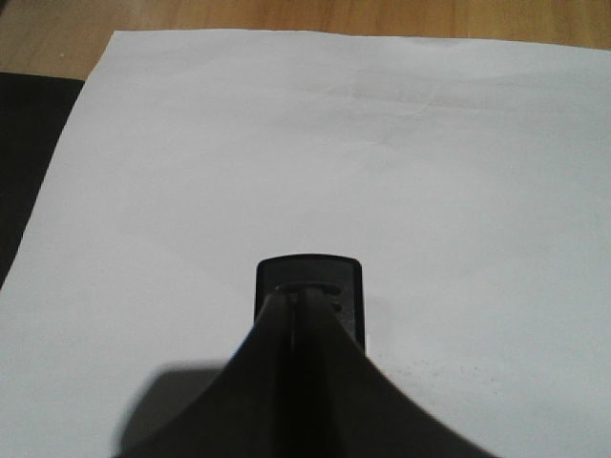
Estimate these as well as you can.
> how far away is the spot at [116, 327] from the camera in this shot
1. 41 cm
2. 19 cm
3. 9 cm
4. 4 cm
2. 19 cm
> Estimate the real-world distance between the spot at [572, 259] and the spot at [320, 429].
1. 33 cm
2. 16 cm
2. 16 cm
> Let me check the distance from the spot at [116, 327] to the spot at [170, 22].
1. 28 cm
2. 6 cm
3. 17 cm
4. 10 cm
3. 17 cm
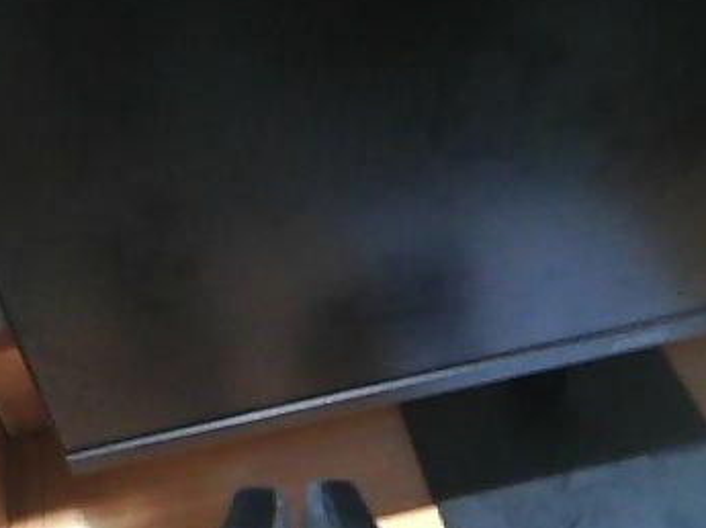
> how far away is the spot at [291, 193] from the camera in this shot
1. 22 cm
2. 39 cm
2. 39 cm
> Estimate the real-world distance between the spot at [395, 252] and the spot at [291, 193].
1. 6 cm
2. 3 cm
1. 6 cm
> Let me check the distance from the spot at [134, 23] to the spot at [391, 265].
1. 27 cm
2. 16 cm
2. 16 cm
